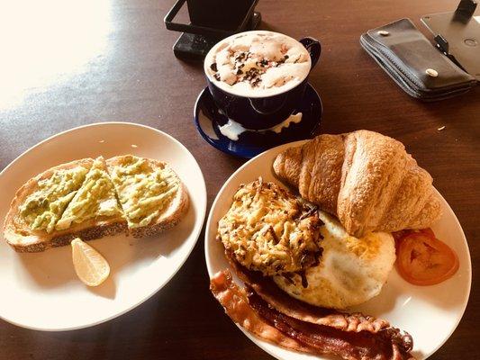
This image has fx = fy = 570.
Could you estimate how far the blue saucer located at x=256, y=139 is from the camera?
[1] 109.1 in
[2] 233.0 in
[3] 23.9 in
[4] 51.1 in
[3] 23.9 in
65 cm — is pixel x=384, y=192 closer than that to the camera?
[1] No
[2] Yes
[2] Yes
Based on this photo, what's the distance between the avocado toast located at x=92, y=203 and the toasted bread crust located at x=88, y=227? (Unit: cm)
2.4 cm
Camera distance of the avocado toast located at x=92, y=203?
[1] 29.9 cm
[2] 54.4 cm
[2] 54.4 cm
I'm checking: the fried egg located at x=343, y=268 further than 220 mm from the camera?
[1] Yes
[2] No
[1] Yes
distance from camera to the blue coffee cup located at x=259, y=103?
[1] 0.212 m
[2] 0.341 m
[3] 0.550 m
[3] 0.550 m
